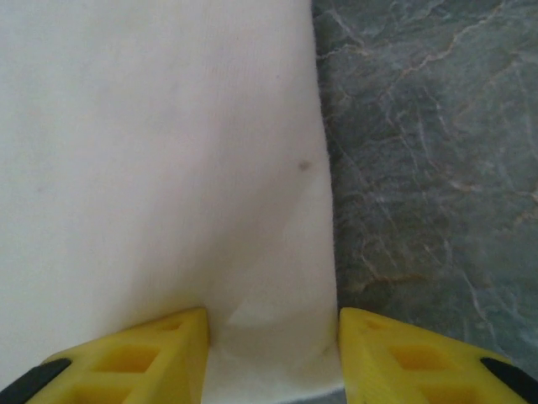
How far forward must the end effector still travel before its fingertips draw level with the cream t-shirt at <169, 151>? Answer in a sentence.
The forward distance from the fingertips along the tool axis to the cream t-shirt at <169, 151> is 2.0 cm.
Need the left-right offset of the cream t-shirt at <169, 151> wrt the fingertips. Answer in a sentence.
To line the gripper up with the cream t-shirt at <169, 151>, it needs to move 2.9 cm to the left.
Vertically, in the tool's frame, how far is it from the tool tip's line to the cream t-shirt at <169, 151>? Answer in a sentence.
The up/down offset of the cream t-shirt at <169, 151> from the tool axis, in the tool frame, is 4.4 cm up.
